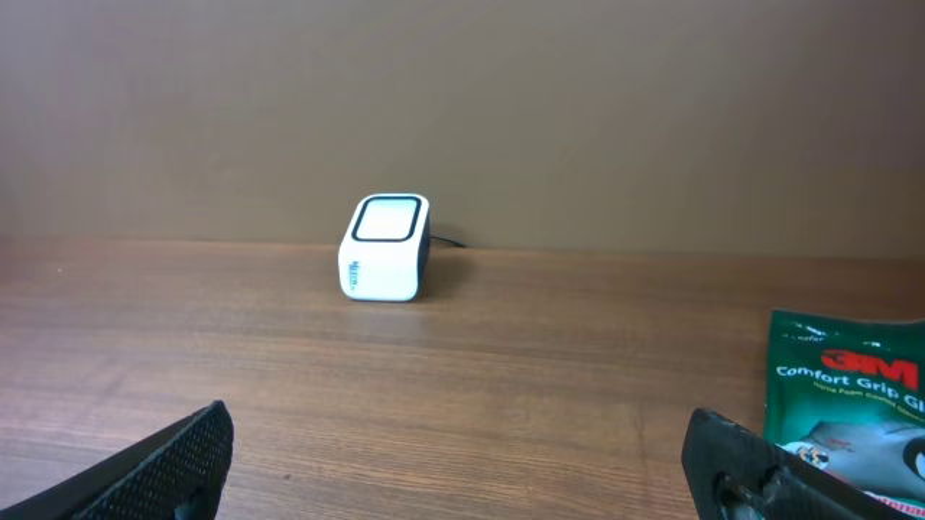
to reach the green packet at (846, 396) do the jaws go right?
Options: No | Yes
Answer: Yes
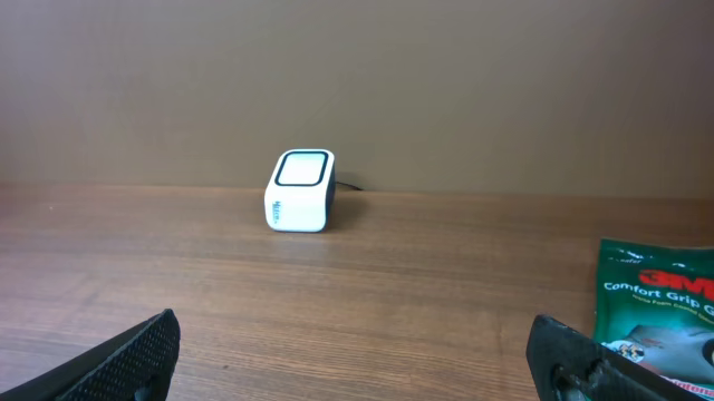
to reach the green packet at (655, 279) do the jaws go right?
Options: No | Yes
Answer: Yes
